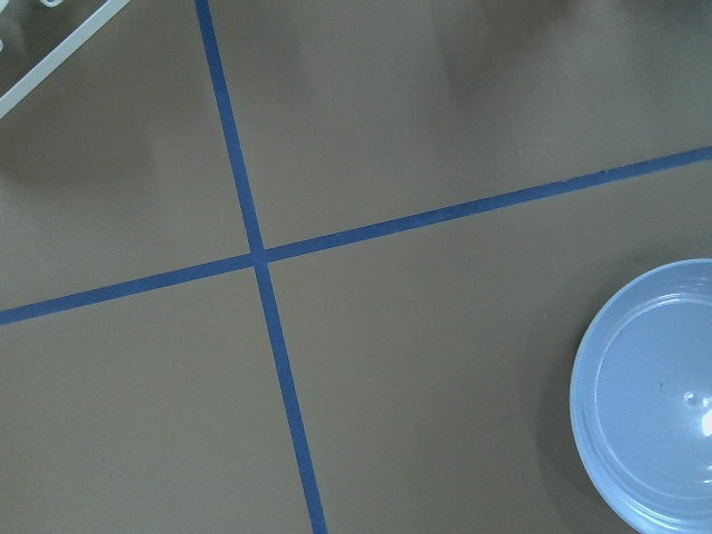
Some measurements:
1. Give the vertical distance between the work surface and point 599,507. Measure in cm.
Roughly 0.0cm.
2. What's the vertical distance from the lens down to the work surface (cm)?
Roughly 39.3cm.
